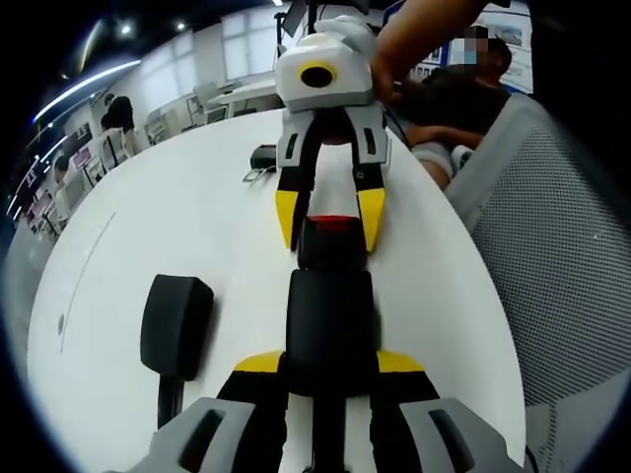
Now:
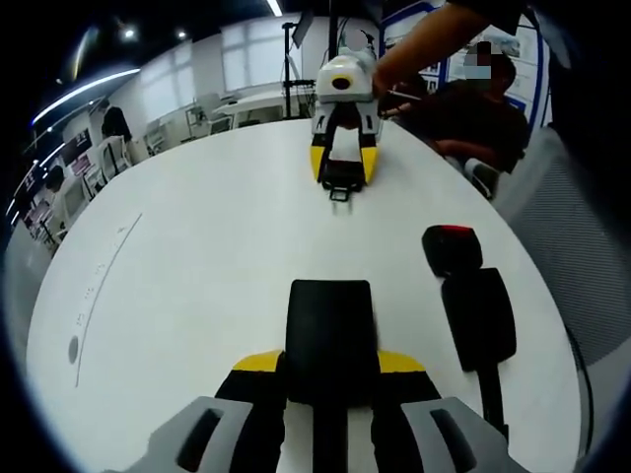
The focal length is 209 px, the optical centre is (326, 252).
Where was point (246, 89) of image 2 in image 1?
[247, 77]
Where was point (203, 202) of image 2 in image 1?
[154, 199]
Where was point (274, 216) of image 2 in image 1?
[192, 211]
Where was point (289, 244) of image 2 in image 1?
[190, 237]
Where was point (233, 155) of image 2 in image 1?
[193, 151]
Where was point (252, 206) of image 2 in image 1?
[182, 202]
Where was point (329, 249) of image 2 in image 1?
[215, 241]
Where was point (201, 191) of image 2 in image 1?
[156, 189]
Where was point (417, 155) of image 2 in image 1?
hidden
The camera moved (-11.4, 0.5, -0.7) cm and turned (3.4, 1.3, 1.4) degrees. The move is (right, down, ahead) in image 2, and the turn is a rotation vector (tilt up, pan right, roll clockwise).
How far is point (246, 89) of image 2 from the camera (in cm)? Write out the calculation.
Same point in image 1: (247, 77)
Lens distortion: too large to triangulate
Estimated depth ≈ 276.3 cm
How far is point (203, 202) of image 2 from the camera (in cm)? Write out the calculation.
Same point in image 1: (154, 199)
Lens distortion: too large to triangulate
Estimated depth ≈ 24.8 cm
